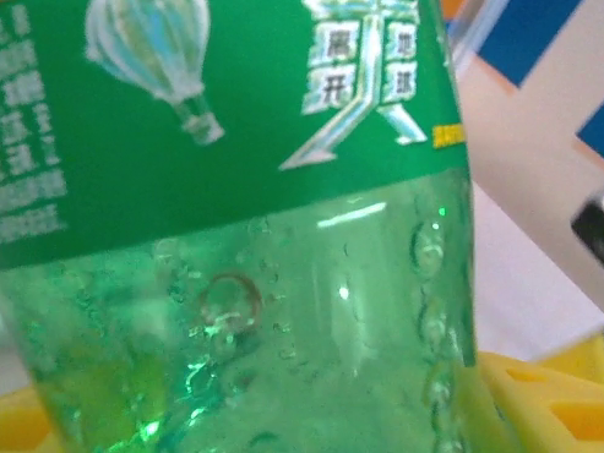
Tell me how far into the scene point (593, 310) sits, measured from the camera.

About 63.0 centimeters

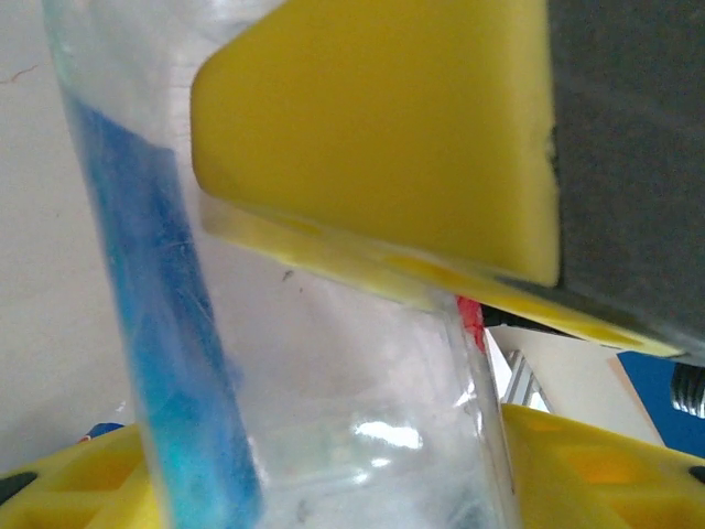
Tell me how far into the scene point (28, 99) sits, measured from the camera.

About 26.6 centimeters

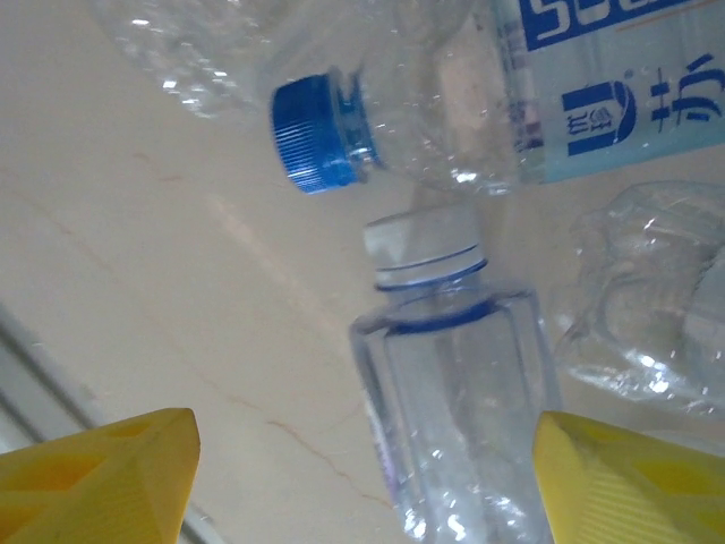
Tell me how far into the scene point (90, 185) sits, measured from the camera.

About 18.1 centimeters

